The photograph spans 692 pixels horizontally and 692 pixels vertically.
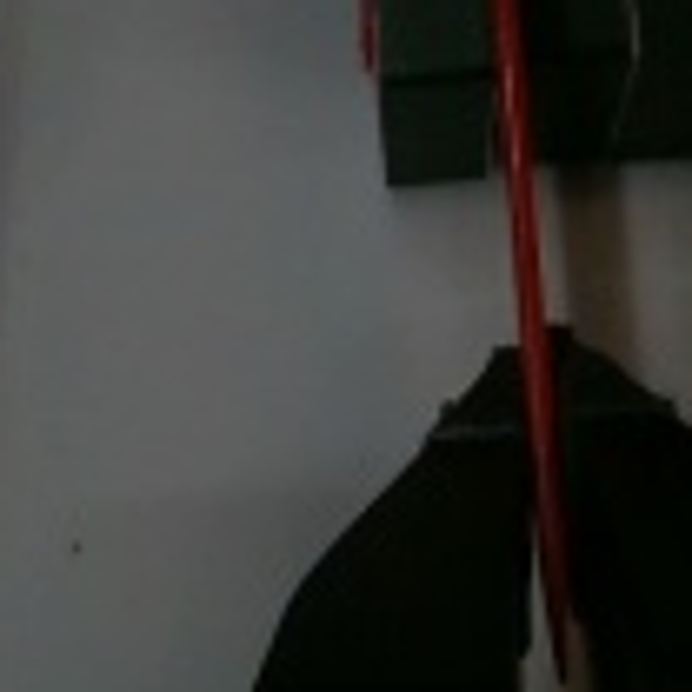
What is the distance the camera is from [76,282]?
203mm

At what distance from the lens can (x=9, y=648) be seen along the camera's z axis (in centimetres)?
19.0

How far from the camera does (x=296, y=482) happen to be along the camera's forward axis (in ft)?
0.624

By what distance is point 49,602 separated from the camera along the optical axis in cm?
19.1

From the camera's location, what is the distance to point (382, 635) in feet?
0.267

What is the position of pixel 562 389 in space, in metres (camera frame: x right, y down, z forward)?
(0.025, 0.004, 0.119)

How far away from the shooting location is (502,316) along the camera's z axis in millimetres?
190

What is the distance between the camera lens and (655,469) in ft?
0.322

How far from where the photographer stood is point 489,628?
8.1 cm

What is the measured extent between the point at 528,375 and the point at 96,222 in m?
0.113

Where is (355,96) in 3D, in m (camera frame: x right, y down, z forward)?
(0.002, -0.037, 0.203)

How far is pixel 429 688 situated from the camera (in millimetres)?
76

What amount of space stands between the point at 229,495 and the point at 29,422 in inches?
1.51

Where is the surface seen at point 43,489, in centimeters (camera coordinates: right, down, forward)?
(-5.3, 1.9, 19.6)
